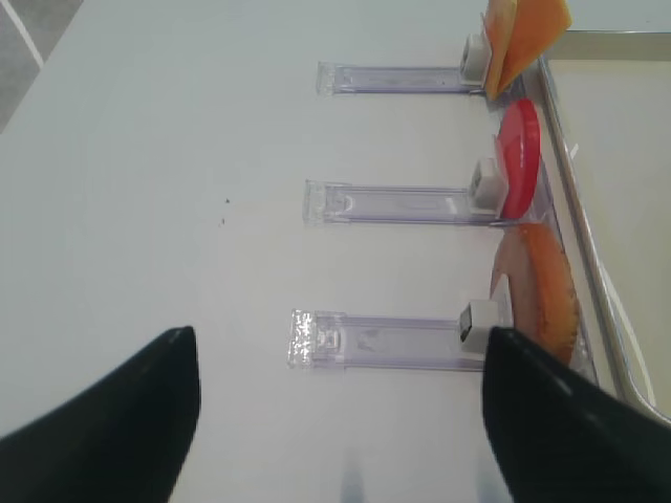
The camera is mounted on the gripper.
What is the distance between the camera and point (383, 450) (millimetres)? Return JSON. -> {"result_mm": 279}
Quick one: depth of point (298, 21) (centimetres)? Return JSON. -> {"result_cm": 50.3}
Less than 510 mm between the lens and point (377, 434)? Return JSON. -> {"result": true}
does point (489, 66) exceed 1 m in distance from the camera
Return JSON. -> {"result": false}
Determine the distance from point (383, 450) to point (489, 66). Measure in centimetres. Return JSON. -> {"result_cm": 29.1}
